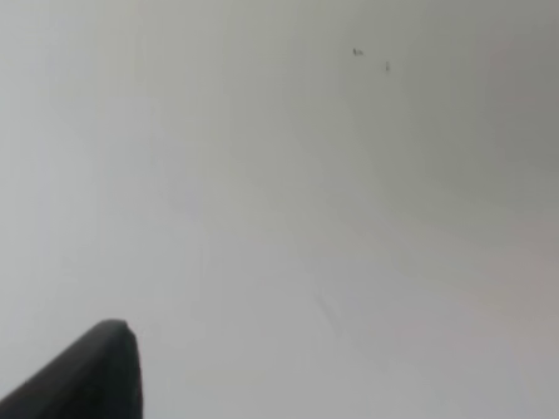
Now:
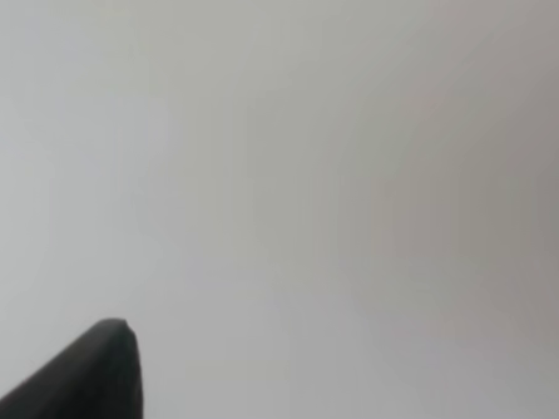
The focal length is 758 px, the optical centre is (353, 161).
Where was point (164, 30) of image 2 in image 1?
[62, 196]
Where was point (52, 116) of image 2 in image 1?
out of view
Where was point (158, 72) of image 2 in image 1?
[60, 243]
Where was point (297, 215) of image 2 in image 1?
[239, 374]
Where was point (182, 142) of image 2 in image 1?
[98, 315]
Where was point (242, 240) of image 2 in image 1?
[179, 408]
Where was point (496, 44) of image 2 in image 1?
[453, 173]
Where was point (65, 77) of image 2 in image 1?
out of view
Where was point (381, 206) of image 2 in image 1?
[332, 354]
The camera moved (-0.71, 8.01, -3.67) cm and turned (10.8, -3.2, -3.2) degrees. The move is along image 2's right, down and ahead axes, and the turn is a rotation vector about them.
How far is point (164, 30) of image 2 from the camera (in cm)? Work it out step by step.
Same point in image 1: (62, 196)
Lens distortion: small
Corrected for the turn = (62, 196) rotated by (-10.8, 3.2, 3.2) degrees = (98, 325)
Parallax in y = 325 - 30 = 295 px
Pixels from centre = 325 - 161 = 164 px
Depth = (focal length * move down - pixels from centre * move ahead) / parallax = (758 * 8.01 - 164 * (-3.67)) / 295 = (6071.58 - (-601.88)) / 295 = 6673.46 / 295 = 22.6 cm
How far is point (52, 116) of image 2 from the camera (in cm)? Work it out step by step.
Same point in image 1: out of view, so can't triangulate
Estimated depth ~ 22.6 cm
